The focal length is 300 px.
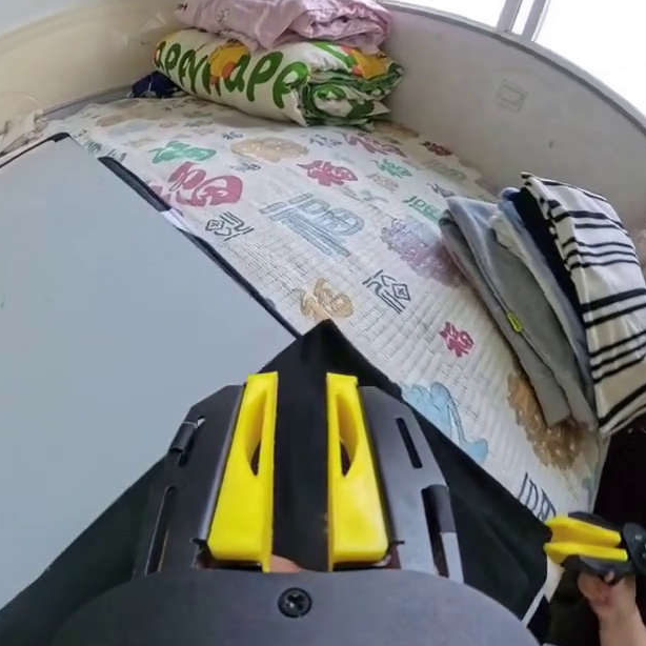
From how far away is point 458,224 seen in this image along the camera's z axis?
0.54m

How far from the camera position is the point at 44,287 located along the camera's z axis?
32.7 centimetres

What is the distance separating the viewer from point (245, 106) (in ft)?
3.24

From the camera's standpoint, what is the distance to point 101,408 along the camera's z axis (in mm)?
248

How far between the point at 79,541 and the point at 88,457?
0.280 ft

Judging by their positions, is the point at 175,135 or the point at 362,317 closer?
the point at 362,317

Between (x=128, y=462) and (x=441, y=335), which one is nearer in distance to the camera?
(x=128, y=462)

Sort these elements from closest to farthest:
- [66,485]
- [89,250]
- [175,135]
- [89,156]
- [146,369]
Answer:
[66,485] → [146,369] → [89,250] → [89,156] → [175,135]

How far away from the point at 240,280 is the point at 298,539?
328mm

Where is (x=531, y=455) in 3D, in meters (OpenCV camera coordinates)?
(0.311, 0.178, 0.342)

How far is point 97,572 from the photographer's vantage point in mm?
145

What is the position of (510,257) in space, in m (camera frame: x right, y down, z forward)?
(0.353, -0.134, 0.496)

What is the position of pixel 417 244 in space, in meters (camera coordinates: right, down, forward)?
(0.190, -0.162, 0.582)

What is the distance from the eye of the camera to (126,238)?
414mm

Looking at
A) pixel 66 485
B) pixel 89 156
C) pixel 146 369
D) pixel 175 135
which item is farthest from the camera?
pixel 175 135

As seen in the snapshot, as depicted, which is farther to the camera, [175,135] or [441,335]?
[175,135]

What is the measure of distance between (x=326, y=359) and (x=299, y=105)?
1.04 meters

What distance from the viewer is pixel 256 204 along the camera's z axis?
1.820ft

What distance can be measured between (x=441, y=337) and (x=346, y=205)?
35.6cm

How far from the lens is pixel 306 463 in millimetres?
259

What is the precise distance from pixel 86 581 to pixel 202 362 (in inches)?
10.11

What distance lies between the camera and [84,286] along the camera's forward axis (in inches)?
13.45

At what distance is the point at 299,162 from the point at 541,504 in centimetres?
88.9
